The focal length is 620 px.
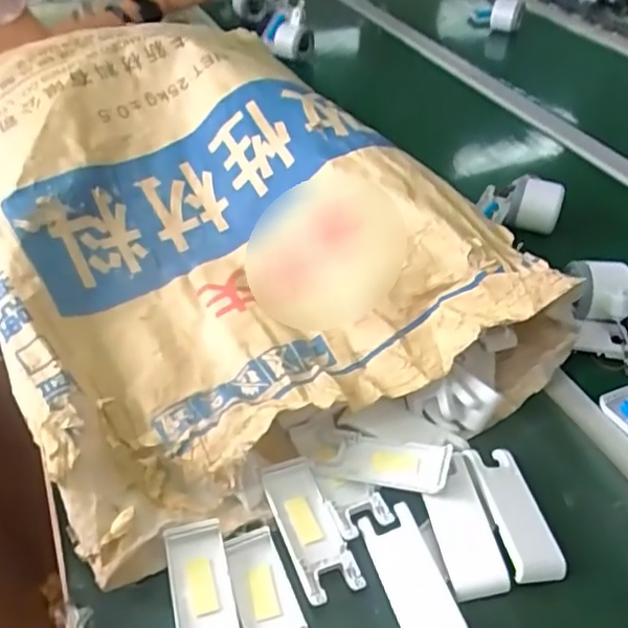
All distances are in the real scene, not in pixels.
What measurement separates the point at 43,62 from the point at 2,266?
1.148 feet

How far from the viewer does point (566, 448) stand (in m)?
0.505

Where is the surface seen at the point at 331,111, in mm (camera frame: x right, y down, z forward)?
(18, -207, 638)

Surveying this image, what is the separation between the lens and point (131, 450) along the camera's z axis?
1.583 ft

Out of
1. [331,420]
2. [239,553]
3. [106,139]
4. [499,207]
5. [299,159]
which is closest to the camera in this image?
[239,553]

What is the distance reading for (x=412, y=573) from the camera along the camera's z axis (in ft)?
1.386

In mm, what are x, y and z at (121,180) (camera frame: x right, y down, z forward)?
(-204, -142, 661)

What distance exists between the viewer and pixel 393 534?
0.444 meters

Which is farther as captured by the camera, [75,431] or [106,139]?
[106,139]

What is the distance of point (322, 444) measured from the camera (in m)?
0.505

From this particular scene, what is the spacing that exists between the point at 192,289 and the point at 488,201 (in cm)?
41.5

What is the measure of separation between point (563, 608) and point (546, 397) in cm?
18.4

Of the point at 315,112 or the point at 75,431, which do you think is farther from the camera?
the point at 315,112

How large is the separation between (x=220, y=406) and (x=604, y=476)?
1.002 ft

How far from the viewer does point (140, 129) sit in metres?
0.685

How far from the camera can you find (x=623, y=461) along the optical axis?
51.3 centimetres

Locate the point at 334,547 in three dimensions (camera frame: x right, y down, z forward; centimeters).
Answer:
(1.4, 16.4, 43.7)

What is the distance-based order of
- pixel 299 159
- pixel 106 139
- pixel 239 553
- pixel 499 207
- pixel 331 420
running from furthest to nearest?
1. pixel 499 207
2. pixel 106 139
3. pixel 299 159
4. pixel 331 420
5. pixel 239 553

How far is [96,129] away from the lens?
0.675 meters

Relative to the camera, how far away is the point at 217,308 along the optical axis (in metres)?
0.564

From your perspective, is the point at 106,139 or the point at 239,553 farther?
the point at 106,139

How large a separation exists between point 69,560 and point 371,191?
1.216 ft

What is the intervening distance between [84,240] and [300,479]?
0.318m
